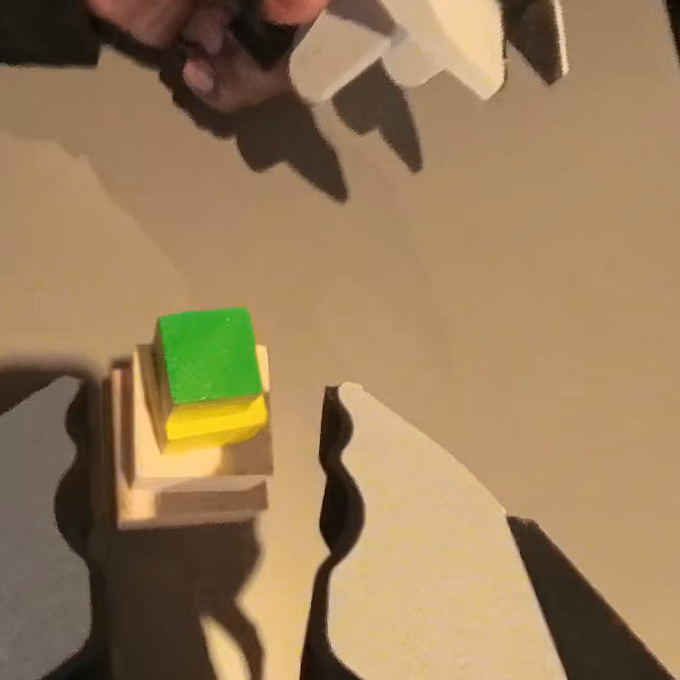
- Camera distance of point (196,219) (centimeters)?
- 29.4 centimeters
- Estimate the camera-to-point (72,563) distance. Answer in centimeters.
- 7.2 centimeters
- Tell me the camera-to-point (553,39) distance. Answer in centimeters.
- 24.6 centimeters
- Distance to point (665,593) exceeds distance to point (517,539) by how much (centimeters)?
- 21.8 centimeters
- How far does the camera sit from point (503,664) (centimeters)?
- 7.0 centimeters
